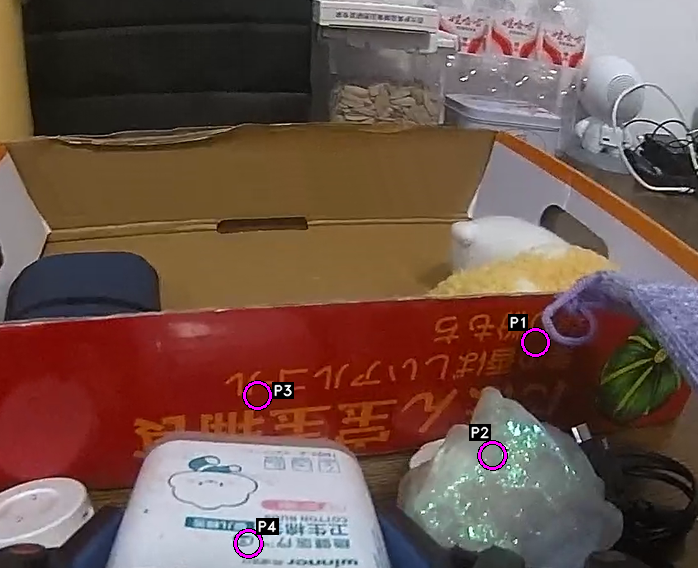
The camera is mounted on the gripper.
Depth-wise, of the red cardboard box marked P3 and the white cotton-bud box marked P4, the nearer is the white cotton-bud box.
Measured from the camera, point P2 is 14.4 cm away.
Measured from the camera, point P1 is 20.2 cm away.
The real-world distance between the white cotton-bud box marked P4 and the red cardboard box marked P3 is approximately 7.1 cm.
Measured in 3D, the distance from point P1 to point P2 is 6.8 cm.
